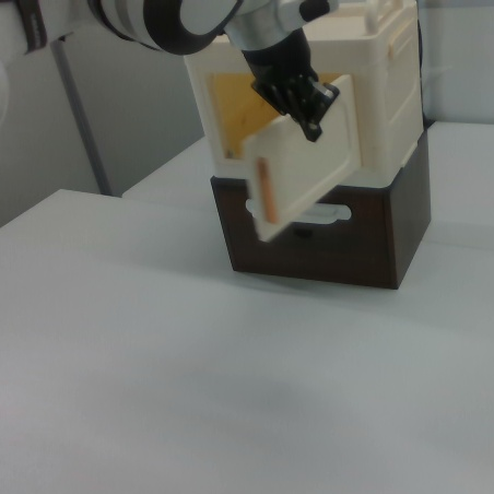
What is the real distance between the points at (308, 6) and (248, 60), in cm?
9.8
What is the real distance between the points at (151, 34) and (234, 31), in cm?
12.0
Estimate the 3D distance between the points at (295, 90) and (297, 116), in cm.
5.7
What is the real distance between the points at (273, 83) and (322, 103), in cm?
6.3
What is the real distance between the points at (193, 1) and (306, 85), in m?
0.204
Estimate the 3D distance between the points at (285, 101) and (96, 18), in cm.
24.5
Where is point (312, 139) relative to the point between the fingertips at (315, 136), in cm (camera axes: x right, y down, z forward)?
-0.4, 0.6, -1.1
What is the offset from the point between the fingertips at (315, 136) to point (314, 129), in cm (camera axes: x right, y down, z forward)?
-0.1, -0.3, -2.7
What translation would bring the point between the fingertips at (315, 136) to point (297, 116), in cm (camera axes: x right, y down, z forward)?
-2.2, -1.8, -4.0
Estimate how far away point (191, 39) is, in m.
0.626
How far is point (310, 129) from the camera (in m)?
0.868
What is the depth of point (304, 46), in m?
0.759
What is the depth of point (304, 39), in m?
0.759
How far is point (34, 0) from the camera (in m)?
0.622
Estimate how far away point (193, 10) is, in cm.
61.0
